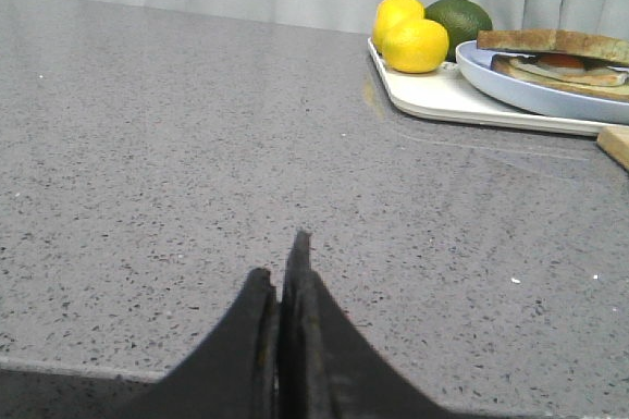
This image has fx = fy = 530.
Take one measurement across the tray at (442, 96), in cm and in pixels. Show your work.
Real size ≈ 19.5 cm
Edge pixels: (378, 73), (593, 135)
Apparent size = sqrt((593 - 378)^2 + (135 - 73)^2) = 224 px
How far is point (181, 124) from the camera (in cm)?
39.0
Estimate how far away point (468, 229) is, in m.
0.30
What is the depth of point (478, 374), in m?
0.20
